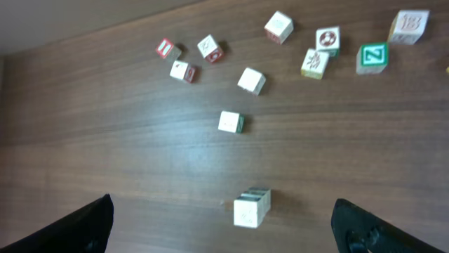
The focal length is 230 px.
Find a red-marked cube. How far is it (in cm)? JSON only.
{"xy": [169, 52], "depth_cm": 41.9}
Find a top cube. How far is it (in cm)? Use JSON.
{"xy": [279, 24], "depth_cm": 34.7}
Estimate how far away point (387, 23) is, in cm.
31.9
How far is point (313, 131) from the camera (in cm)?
33.9
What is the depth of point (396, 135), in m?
0.300
